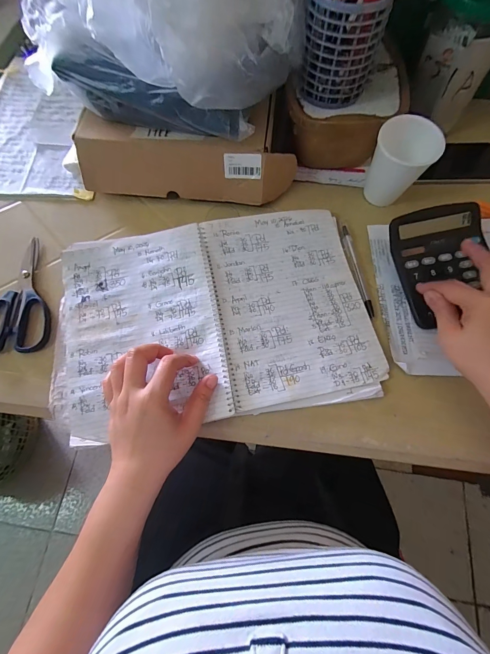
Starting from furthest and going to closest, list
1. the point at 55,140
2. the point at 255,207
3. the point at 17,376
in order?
the point at 55,140, the point at 255,207, the point at 17,376

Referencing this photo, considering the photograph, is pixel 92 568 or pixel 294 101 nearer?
pixel 92 568

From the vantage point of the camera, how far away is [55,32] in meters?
0.369

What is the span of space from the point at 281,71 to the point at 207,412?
398mm

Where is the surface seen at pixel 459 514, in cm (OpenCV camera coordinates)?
(63.0, 55.0, 91.4)

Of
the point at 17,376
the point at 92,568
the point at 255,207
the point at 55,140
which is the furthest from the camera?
the point at 55,140

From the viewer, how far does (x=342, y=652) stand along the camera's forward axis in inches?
7.46

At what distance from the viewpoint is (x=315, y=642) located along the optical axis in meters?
0.195

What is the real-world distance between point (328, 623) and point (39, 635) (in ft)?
0.860

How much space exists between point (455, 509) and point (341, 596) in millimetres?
957

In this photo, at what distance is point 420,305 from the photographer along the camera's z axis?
0.375 m

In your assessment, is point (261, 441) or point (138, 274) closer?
point (261, 441)

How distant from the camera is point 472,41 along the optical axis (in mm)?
382

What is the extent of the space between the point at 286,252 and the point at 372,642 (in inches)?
14.58

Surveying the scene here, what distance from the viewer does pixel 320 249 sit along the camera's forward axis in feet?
1.377

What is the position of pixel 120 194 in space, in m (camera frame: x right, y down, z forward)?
(-0.188, -0.201, 0.471)

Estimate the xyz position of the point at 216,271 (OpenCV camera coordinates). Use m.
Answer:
(-0.037, -0.071, 0.401)

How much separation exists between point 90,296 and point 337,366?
0.318 metres

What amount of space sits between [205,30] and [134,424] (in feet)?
1.259

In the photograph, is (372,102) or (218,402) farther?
(372,102)

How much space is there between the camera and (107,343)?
37.6 cm

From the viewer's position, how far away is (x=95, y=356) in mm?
371

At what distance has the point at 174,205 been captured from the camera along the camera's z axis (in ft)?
1.517
